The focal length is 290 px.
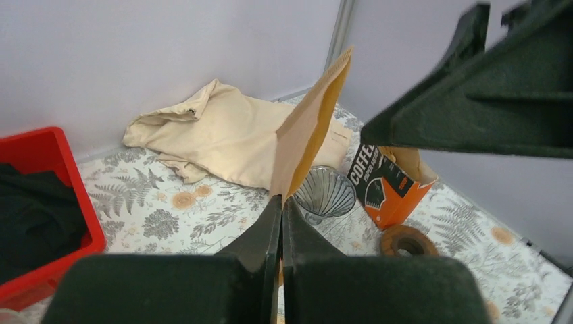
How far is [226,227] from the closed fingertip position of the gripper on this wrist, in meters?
0.381

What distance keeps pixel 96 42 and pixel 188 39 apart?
0.516 ft

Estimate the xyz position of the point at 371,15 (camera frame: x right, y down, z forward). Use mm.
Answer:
(211, -377, 724)

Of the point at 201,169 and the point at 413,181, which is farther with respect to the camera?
the point at 201,169

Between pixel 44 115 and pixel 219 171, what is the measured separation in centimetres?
31.3

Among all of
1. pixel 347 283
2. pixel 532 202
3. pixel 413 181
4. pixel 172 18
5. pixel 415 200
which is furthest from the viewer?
pixel 532 202

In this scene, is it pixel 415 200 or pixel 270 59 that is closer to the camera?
pixel 415 200

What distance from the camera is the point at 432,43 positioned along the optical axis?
25.14 inches

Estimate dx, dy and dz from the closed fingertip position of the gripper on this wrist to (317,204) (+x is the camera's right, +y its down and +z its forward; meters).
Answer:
(0.057, 0.055, 0.392)

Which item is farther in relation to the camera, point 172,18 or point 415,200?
point 172,18

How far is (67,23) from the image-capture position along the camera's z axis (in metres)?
0.436

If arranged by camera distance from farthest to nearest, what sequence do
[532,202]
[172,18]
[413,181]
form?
[532,202], [172,18], [413,181]

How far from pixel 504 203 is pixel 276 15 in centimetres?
66.2

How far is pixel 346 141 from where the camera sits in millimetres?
674

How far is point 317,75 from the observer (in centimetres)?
88.7

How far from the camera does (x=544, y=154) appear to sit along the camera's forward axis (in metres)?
0.116

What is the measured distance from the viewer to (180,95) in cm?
63.6

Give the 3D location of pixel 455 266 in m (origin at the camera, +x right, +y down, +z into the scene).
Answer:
(0.019, 0.012, 0.033)

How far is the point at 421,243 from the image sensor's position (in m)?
0.502

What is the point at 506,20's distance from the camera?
0.184 meters

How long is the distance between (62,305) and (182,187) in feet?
1.802

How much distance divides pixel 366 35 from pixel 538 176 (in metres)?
0.502

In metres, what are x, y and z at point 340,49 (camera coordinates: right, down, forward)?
(0.150, -0.333, 0.834)

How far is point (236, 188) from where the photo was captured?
1.859ft

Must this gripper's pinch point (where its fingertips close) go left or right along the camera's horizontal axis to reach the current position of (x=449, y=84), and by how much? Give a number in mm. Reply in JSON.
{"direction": "right", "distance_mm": 71}

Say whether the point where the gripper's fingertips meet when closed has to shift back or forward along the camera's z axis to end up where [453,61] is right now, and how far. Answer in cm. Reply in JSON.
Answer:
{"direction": "forward", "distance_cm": 3.9}

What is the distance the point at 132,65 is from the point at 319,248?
579 millimetres
